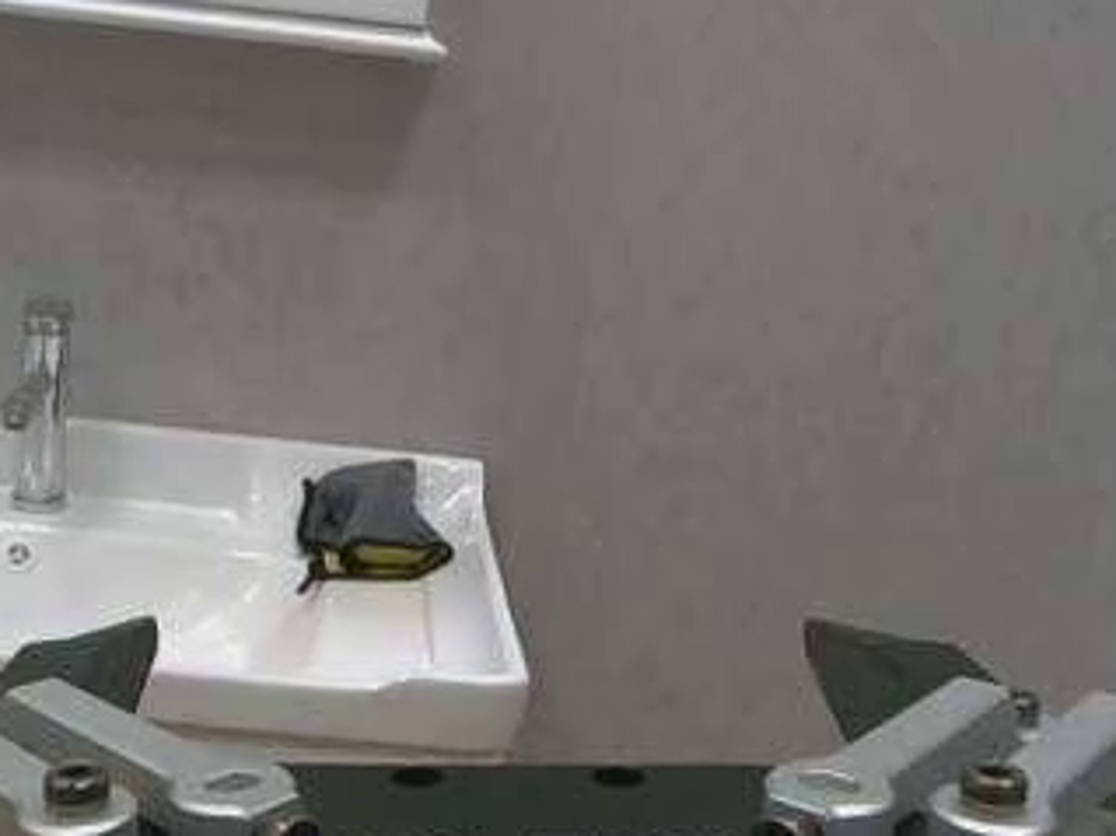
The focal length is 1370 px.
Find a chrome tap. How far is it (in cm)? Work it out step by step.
Location: (33, 411)
Edges: (31, 509), (39, 299)
Size in the image = √((39 - 31)² + (509 - 299)²) = 210 px
Actual size ≈ 19.0 cm
Depth = focal length × actual size / size in the image = 1370 × 19.0 / 210 = 124.0 cm
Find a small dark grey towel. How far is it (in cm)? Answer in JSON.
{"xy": [358, 529], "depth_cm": 112.8}
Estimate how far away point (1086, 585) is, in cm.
131.0
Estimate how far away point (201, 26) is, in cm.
108.8
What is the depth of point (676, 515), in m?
1.290
